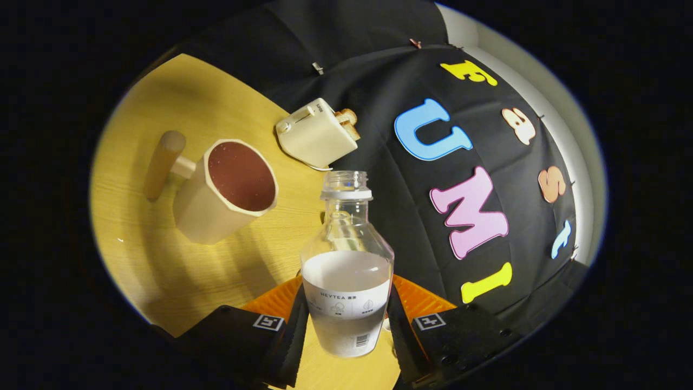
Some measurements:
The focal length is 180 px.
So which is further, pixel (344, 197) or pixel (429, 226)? pixel (429, 226)
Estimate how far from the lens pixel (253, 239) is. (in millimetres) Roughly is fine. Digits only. 211
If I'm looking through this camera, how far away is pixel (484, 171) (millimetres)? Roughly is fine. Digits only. 588
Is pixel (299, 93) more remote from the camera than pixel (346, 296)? yep
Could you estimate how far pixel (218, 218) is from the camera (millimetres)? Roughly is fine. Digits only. 98
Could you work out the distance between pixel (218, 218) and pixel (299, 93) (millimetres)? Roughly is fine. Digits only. 1073
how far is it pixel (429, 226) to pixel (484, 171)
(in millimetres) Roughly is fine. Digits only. 371
